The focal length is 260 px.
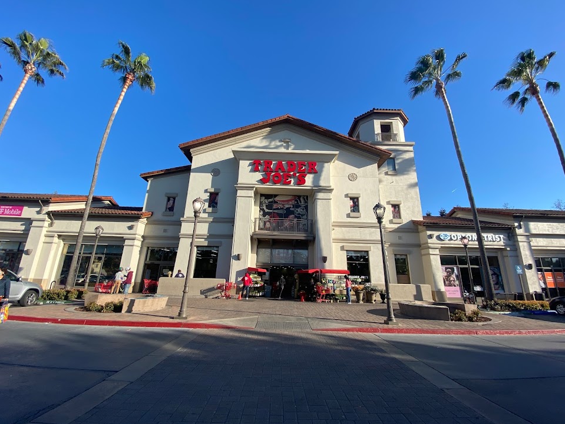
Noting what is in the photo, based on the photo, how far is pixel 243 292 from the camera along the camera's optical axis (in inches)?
698

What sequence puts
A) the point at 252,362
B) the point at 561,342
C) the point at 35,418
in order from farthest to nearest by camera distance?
the point at 561,342
the point at 252,362
the point at 35,418

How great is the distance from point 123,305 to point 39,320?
8.19 feet

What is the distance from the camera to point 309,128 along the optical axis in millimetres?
22642

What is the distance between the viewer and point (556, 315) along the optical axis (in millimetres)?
13566

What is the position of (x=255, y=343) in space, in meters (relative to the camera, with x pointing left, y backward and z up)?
(0.71, -6.81, -3.43)

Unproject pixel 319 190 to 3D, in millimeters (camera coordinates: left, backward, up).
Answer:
(-2928, -20338, 1716)

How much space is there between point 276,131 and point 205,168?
6.87 m

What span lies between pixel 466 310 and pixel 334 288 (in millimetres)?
7951

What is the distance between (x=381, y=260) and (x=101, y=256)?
21.8 meters

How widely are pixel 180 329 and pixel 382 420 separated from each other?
6995 millimetres

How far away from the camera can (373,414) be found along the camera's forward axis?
3.30 meters

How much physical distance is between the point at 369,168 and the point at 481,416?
802 inches

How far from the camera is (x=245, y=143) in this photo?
22.7m

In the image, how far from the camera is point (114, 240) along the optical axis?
20661 millimetres

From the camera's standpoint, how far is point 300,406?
3.46 meters

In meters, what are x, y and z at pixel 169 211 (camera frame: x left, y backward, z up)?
(9.44, -21.80, 0.05)

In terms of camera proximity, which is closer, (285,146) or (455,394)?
(455,394)

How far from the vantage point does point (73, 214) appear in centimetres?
2031

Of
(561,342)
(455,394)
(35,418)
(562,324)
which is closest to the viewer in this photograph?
(35,418)

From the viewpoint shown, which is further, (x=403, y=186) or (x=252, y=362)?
(x=403, y=186)

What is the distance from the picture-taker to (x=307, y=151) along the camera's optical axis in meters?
21.2

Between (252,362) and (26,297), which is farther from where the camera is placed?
(26,297)
